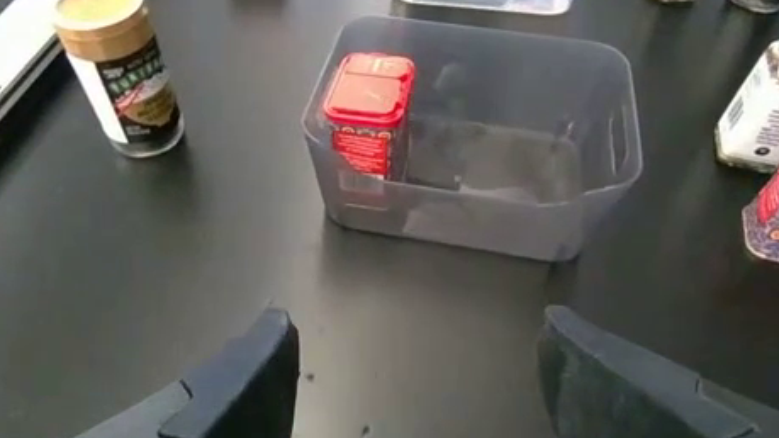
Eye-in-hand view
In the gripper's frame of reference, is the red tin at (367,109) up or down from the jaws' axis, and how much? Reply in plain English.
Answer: Should be 0.7 in up.
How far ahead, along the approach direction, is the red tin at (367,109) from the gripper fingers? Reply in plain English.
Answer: The red tin at (367,109) is 9.3 in ahead.
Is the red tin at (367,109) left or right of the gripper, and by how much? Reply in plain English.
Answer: Roughly 0.4 in to the left.
